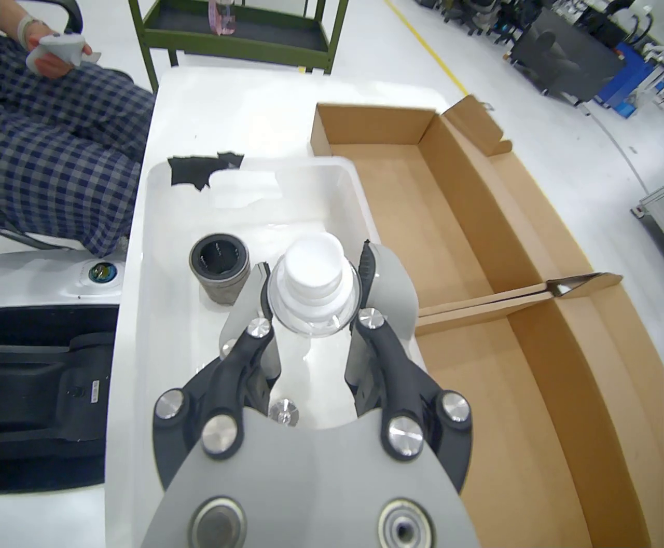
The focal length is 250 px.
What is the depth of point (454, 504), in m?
0.046
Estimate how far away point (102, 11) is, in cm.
152.5
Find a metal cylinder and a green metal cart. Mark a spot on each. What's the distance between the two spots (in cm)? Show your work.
Metal cylinder: pixel (220, 257), depth ≈ 24.9 cm
Green metal cart: pixel (305, 50), depth ≈ 82.8 cm
Gap in the image plane ≈ 73.4 cm
Depth gap = 82.8 - 24.9 = 57.9 cm
Distance = sqrt(gap in the image plane^2 + depth gap^2) = sqrt(73.4^2 + 57.9^2) = 93.5 cm
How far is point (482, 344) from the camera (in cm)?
29.6
